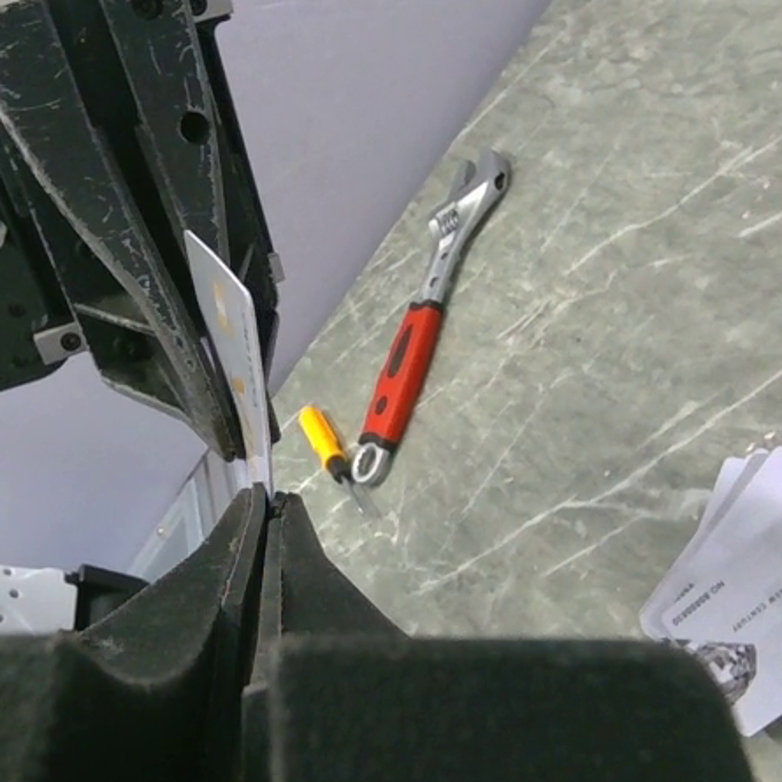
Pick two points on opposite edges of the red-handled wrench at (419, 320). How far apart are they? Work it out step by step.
Real size ≈ 25.1 cm
Opposite edges: (354, 479), (490, 151)
Apparent size = √((490 − 354)² + (479 − 151)²) = 355 px
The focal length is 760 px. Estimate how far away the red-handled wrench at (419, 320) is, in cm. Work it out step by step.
Distance from the camera = focal length × real size ÷ apparent size = 760 × 25.1 ÷ 355 = 53.7 cm
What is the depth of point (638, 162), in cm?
43.1
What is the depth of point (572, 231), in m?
0.456
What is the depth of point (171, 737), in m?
0.047
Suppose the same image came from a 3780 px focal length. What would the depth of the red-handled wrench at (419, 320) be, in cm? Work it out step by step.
Distance from the camera = focal length × real size ÷ apparent size = 3780 × 25.1 ÷ 355 = 267.3 cm
